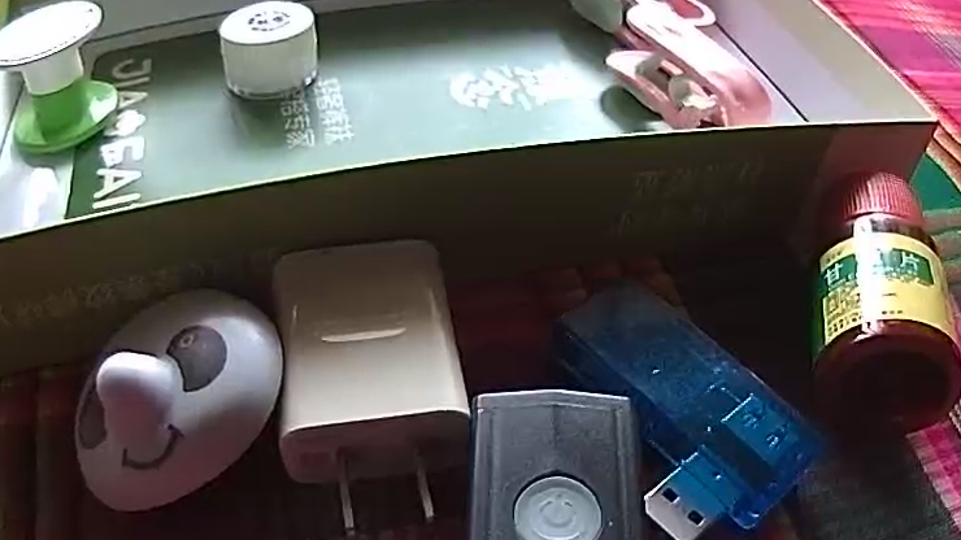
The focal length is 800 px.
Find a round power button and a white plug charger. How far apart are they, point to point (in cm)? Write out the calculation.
Round power button: pixel (557, 513), depth ≈ 11.7 cm
White plug charger: pixel (368, 358), depth ≈ 13.4 cm
Gap across the image ≈ 3.9 cm
Depth gap = 13.4 − 11.7 = 1.7 cm
Total distance = √(gap across the image² + depth gap²) = √(3.9² + 1.7²) = 4.3 cm
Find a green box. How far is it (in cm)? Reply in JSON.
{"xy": [409, 214], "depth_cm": 14.9}
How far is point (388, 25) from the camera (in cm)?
23.7
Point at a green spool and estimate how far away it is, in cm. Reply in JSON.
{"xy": [44, 60], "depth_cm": 16.3}
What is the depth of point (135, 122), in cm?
19.5
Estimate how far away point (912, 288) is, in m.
0.144
